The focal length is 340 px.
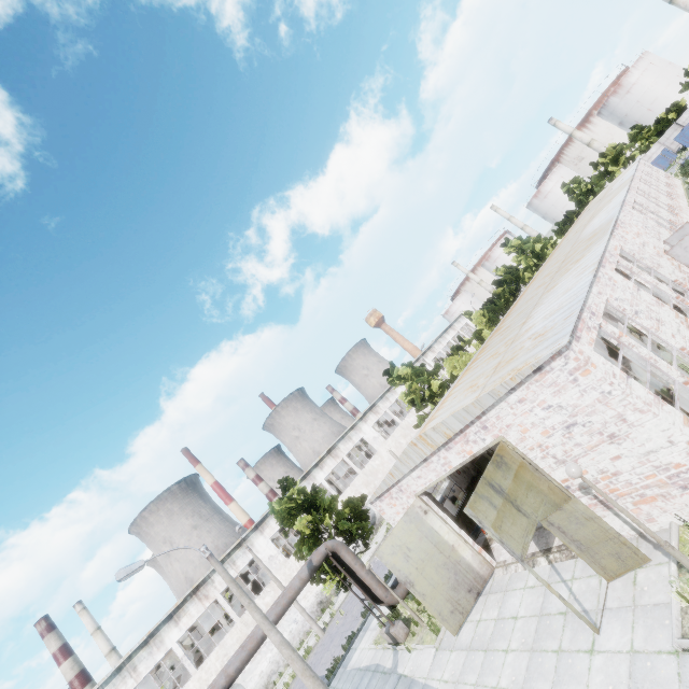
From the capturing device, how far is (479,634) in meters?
11.7

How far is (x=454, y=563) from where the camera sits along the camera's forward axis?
13.5m

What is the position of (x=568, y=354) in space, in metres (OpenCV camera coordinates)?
(5.35, 0.24, 8.21)

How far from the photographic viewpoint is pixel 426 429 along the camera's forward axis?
12125 millimetres

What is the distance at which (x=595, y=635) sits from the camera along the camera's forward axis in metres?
8.19

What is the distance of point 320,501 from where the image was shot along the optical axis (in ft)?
64.0

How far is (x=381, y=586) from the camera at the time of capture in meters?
16.6

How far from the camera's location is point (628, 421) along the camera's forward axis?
808cm

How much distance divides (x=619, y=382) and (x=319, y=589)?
111ft

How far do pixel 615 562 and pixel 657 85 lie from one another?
107 metres

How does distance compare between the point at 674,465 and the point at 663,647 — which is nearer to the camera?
the point at 663,647

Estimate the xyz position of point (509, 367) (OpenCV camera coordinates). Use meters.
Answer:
(4.80, 0.67, 10.02)

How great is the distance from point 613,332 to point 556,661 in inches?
338

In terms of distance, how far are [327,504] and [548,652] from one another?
13407 millimetres

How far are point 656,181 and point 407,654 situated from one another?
42.0 metres

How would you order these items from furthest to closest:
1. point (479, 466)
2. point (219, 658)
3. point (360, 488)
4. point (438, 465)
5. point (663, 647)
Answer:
1. point (360, 488)
2. point (219, 658)
3. point (479, 466)
4. point (438, 465)
5. point (663, 647)

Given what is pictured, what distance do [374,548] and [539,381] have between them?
30905mm

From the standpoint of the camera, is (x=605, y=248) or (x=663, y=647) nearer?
(x=663, y=647)

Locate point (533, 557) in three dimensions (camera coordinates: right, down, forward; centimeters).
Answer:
(660, 743, 1204)

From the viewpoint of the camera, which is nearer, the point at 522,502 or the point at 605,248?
the point at 522,502

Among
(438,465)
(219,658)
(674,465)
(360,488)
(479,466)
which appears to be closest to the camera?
(674,465)

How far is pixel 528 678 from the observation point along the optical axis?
29.1 feet

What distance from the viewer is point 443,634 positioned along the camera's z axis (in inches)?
526
